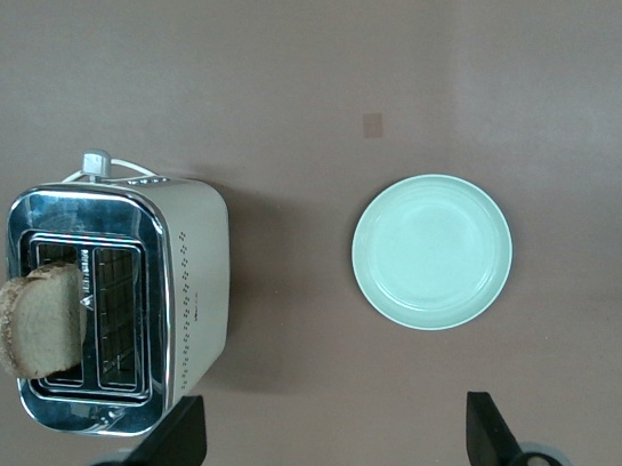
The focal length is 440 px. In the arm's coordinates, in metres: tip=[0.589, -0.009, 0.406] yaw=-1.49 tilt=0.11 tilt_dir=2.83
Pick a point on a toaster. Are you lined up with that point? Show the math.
Toaster: at (193, 289)
Where the gripper would land: (371, 226)
Error right in the image: about -0.181 m
Error up in the image: about -0.044 m
Image right, in the arm's axes = (cos(yaw), sin(yaw)) = (cos(-1.49), sin(-1.49)) = (0.081, -0.997)
Image up, in the arm's axes = (-sin(yaw), cos(yaw)) = (0.997, 0.081)
Move = error right * image right + error up * image up = -0.181 * (0.081, -0.997) + (-0.044) * (0.997, 0.081) = (-0.059, 0.177) m
Goal = tip + move = (0.589, -0.009) + (-0.059, 0.177) = (0.530, 0.168) m
Length of the move = sqrt((-0.059)^2 + 0.177^2) = 0.187 m
Lined up (within 0.02 m)? 0.187 >= 0.02, so no
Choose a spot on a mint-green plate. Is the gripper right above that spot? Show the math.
Mint-green plate: at (431, 250)
Where the gripper would land: (371, 226)
Error right in the image: about 0.076 m
Error up in the image: about -0.034 m
Image right, in the arm's axes = (cos(yaw), sin(yaw)) = (cos(-1.49), sin(-1.49)) = (0.081, -0.997)
Image up, in the arm's axes = (-sin(yaw), cos(yaw)) = (0.997, 0.081)
Move = error right * image right + error up * image up = 0.076 * (0.081, -0.997) + (-0.034) * (0.997, 0.081) = (-0.028, -0.079) m
Goal = tip + move = (0.589, -0.009) + (-0.028, -0.079) = (0.561, -0.088) m
Length of the move = sqrt((-0.028)^2 + (-0.079)^2) = 0.084 m
Lined up (within 0.02 m)? 0.084 >= 0.02, so no
